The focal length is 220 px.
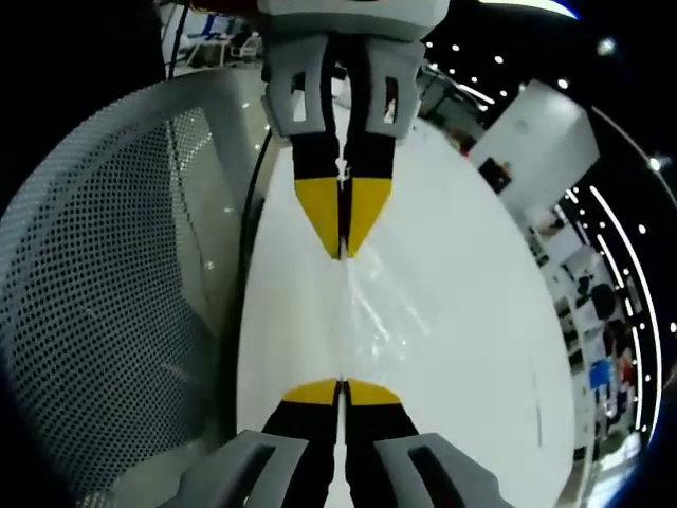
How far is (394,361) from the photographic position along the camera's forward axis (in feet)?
0.695

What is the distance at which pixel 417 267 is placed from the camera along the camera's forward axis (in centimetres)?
30.9

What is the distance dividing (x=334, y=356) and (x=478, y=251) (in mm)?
439

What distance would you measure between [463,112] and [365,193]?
550.8cm

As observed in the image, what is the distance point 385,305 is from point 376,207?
155 millimetres

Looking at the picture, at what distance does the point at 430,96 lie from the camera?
3873 mm

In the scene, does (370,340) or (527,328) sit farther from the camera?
(527,328)

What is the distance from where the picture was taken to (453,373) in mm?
235

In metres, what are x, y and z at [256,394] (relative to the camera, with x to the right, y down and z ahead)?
(-0.065, 0.098, 0.144)

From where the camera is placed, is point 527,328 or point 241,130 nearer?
point 241,130

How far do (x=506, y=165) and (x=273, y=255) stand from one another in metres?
2.910

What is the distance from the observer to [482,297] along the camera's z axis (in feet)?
1.167

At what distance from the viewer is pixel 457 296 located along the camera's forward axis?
319mm

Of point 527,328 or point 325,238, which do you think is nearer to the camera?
point 325,238

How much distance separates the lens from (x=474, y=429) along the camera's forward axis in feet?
0.652

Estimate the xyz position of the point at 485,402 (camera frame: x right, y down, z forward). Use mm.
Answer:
(210, 196, 229)

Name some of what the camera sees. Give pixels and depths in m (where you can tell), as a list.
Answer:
- white tabletop (456, 348): 0.259 m
- clear resealable plastic bag (354, 318)

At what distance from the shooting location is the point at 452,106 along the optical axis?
364.7 centimetres
